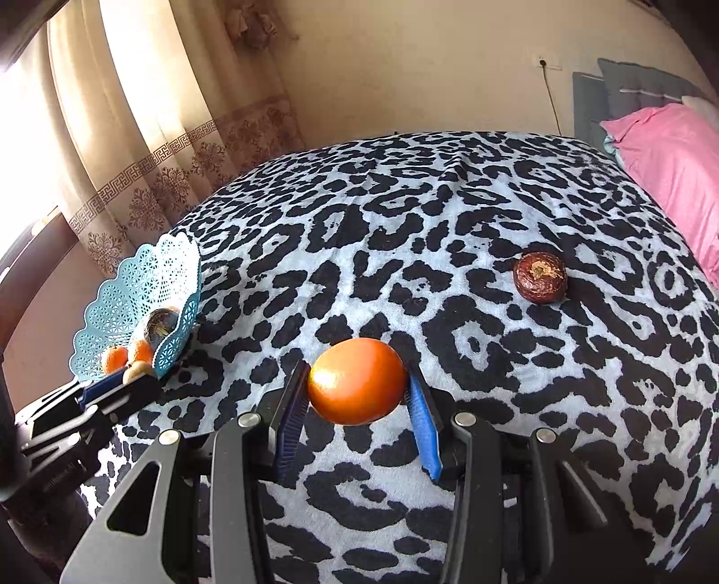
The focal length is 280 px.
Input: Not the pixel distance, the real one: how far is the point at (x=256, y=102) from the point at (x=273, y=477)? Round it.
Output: Approx. 159 centimeters
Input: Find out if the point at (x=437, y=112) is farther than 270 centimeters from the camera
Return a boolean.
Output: False
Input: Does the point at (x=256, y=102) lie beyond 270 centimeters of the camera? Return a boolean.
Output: False
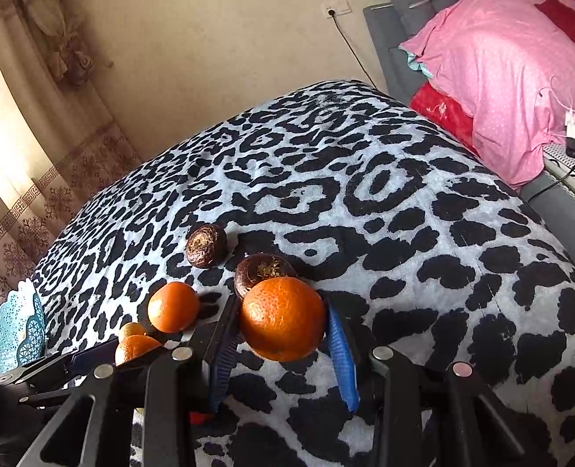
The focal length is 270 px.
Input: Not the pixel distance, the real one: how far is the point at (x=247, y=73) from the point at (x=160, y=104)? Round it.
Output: Approx. 58 centimeters
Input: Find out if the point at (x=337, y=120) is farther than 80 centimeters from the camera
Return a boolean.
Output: False
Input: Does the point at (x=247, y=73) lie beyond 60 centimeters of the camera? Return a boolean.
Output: True
